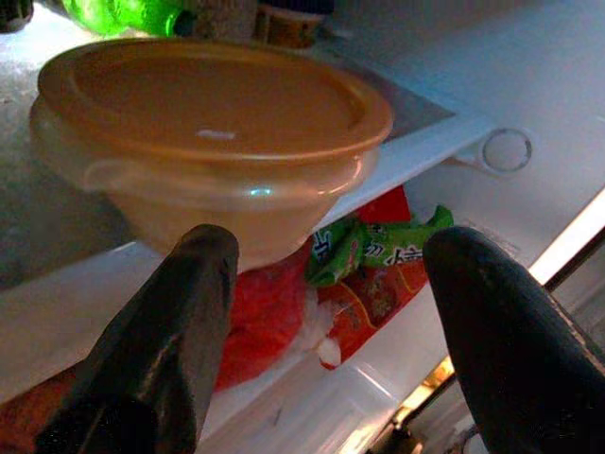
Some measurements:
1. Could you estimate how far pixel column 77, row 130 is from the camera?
About 4.4 inches.
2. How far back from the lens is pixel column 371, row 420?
About 24.8 inches.
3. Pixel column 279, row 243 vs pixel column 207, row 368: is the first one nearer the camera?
No.
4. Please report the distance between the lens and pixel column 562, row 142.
About 14.3 inches.
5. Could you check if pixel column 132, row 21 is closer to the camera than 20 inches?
Yes.
